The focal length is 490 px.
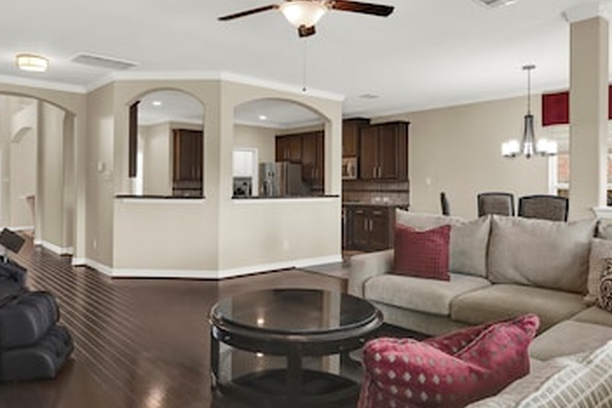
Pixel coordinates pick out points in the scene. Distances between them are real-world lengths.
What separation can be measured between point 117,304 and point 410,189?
18.4 feet

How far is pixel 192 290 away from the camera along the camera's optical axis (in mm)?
5233

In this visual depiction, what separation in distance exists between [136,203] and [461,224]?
12.5 feet

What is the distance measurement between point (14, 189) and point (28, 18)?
7905mm

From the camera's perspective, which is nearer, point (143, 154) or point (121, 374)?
point (121, 374)

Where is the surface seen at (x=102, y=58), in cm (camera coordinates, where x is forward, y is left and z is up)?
(512, 221, 158)

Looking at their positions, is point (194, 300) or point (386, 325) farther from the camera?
point (194, 300)

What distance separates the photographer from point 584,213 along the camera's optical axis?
13.0 ft

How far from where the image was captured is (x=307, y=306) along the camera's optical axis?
9.50 ft

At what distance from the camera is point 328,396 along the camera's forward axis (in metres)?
2.68

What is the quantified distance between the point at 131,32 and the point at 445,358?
421 cm

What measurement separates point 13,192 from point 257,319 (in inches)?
397

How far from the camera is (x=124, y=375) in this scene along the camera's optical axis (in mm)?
2942

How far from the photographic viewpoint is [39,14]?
381cm

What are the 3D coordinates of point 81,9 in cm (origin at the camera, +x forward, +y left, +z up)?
(370, 177, 153)

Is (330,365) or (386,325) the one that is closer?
(330,365)

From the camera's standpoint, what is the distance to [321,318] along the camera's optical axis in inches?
105

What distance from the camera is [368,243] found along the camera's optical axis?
28.9ft

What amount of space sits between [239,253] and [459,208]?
12.5 ft

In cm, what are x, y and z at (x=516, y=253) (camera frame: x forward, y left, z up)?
(352, -147, -34)

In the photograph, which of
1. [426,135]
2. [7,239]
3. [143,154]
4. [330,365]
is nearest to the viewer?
[330,365]

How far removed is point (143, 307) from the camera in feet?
14.7

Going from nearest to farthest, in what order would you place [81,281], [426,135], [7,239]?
[7,239] < [81,281] < [426,135]
